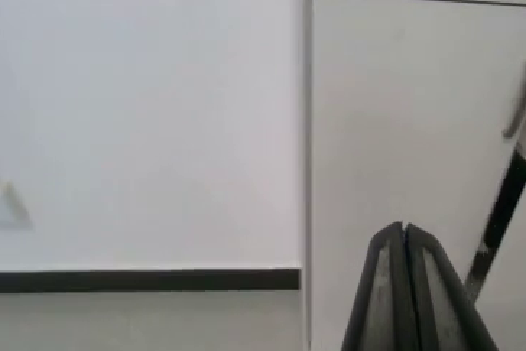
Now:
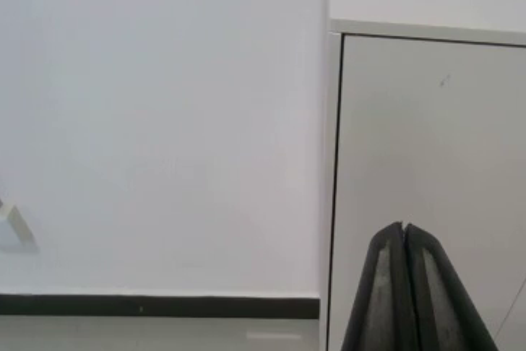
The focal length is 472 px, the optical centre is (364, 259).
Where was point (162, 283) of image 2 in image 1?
[153, 258]
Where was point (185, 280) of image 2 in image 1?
[175, 254]
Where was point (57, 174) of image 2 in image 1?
[51, 149]
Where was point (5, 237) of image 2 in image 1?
[0, 213]
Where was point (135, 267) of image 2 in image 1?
[126, 242]
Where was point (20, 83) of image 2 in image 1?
[18, 60]
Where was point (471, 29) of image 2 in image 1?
out of view
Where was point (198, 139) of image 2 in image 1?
[185, 113]
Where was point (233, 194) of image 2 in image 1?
[219, 166]
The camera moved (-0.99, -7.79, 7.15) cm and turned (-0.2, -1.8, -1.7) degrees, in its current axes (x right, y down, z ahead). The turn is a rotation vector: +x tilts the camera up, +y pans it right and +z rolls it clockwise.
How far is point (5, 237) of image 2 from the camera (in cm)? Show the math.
Match in image 1: (0, 213)
Lens distortion: too large to triangulate
Estimated depth ~ 90.3 cm
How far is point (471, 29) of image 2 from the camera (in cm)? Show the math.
Match in image 1: out of view, so can't triangulate
Estimated depth ~ 38.1 cm
